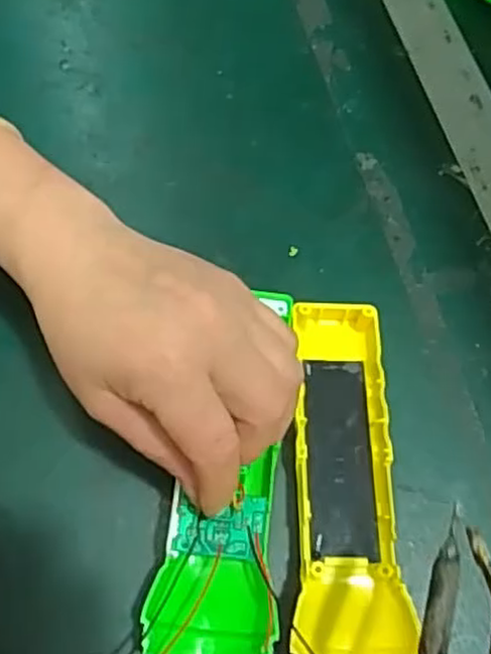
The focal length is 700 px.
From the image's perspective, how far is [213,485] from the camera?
262 millimetres

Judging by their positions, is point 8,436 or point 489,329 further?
point 489,329

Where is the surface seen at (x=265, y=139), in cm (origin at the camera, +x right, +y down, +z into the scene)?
(1.2, -11.1, 40.0)

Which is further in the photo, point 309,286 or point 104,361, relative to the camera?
point 309,286

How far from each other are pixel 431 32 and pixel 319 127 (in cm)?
10.9

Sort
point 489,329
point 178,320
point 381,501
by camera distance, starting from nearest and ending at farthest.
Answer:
1. point 178,320
2. point 381,501
3. point 489,329

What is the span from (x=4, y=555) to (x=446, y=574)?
0.189 meters

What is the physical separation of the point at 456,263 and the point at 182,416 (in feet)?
0.657

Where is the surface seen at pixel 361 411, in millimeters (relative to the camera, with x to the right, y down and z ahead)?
(56, 40, 342)

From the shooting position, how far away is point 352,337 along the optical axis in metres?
0.356

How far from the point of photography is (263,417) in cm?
25.8

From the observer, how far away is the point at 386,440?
0.320m

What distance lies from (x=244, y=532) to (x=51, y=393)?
114mm

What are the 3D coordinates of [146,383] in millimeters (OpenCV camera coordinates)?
(-34, 19, 245)

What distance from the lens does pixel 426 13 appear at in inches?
17.46

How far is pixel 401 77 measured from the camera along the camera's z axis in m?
0.423

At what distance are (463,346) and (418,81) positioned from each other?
0.573ft

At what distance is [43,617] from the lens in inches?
11.99

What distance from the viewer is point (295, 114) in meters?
0.409

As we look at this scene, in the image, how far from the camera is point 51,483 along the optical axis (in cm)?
32.2

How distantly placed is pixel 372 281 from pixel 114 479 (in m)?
0.164

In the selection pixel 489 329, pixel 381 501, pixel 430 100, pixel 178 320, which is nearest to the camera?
pixel 178 320

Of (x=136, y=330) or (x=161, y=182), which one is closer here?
(x=136, y=330)
